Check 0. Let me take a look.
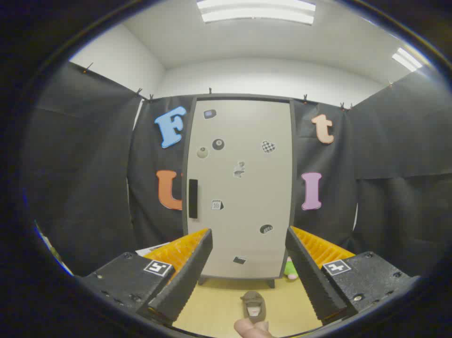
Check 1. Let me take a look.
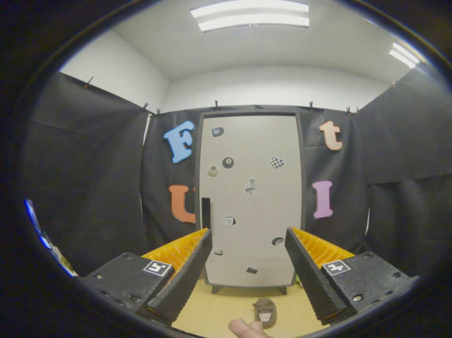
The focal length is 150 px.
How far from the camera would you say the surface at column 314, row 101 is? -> 127 cm
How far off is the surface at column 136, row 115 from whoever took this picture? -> 114 cm
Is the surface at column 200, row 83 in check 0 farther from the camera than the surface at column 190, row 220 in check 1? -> Yes
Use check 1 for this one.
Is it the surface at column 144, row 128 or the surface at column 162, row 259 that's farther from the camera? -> The surface at column 144, row 128
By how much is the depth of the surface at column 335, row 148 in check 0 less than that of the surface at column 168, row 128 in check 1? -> 53 cm
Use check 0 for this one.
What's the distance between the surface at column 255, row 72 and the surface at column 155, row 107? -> 110 cm
